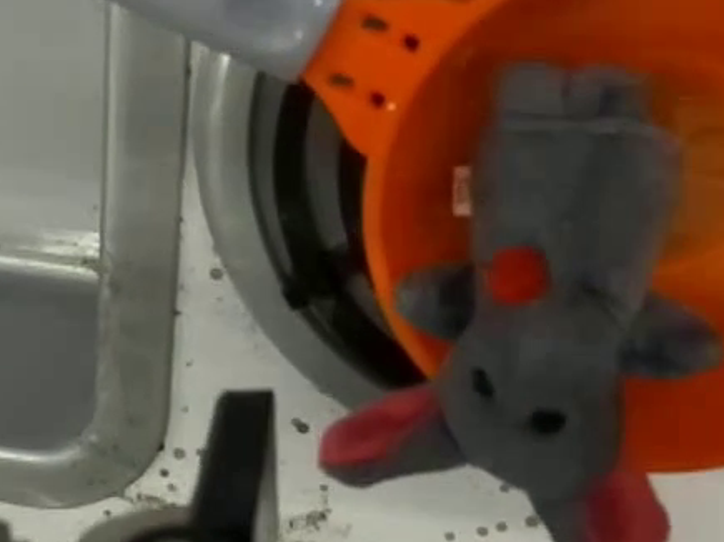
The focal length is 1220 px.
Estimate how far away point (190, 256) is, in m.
0.24
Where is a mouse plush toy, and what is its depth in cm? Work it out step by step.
Pixel: (604, 321)
Endpoints: (499, 477), (647, 117)
Span in the image = √((647 - 499)² + (477 - 117)²) = 389 px
Actual span ≈ 5.8 cm
Distance = focal length · actual span / span in the image = 1220 · 5.8 / 389 = 18.2 cm
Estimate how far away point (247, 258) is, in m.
0.23
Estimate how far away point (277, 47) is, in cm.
17.6
